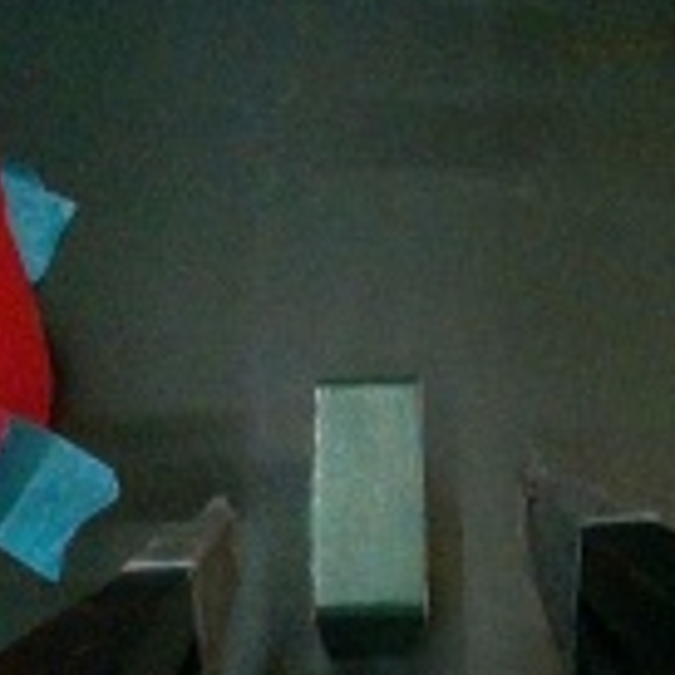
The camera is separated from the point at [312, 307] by 7.9 inches.
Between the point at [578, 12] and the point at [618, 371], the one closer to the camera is the point at [618, 371].
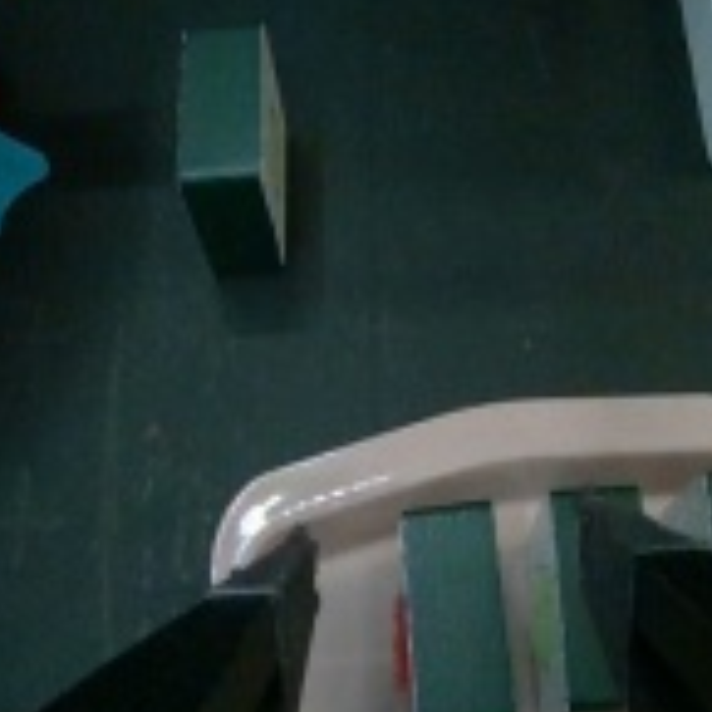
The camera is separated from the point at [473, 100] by 9.4 inches.
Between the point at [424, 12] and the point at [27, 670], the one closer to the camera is the point at [27, 670].
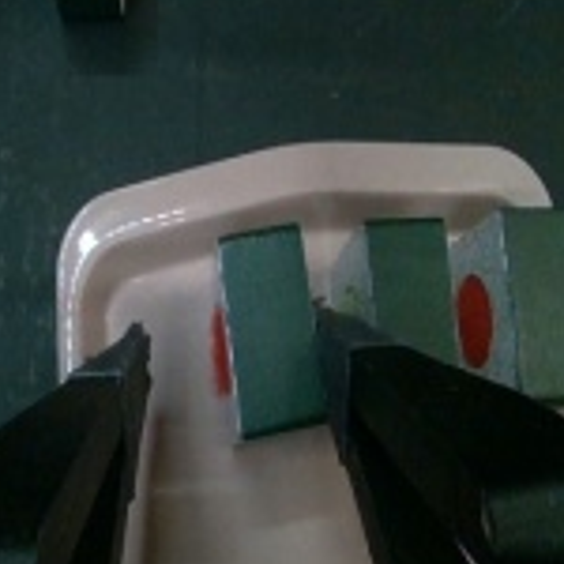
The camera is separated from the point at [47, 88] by 7.1 inches.
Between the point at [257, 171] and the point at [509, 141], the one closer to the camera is the point at [257, 171].
